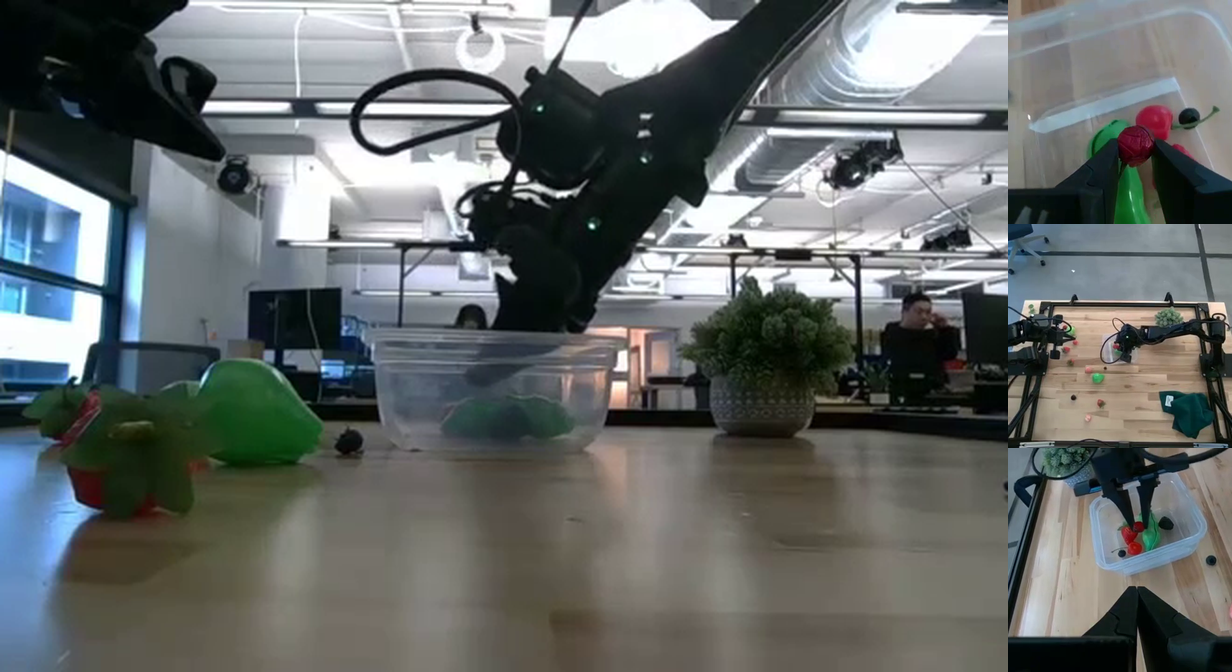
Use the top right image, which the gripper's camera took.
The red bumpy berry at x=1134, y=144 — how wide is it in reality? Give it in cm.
Probably around 1.7 cm.
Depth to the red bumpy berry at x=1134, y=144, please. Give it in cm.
Maybe 9.4 cm.
